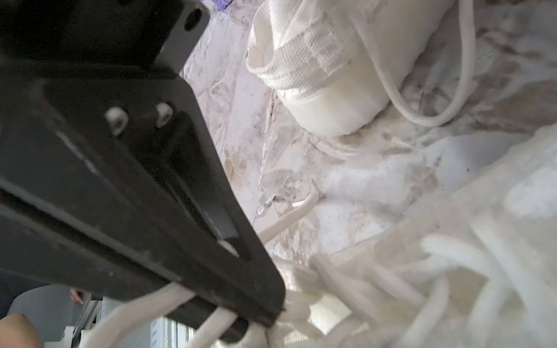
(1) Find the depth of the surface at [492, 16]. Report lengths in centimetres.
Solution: 14.9 centimetres
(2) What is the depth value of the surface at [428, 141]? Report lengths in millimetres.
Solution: 160 millimetres
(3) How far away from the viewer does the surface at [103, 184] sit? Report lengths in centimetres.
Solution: 6.3 centimetres
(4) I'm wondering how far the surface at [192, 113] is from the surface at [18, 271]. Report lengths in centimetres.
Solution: 6.1 centimetres
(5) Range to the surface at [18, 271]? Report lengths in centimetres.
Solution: 7.0 centimetres
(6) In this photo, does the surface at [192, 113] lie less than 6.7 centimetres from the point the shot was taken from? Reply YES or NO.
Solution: NO
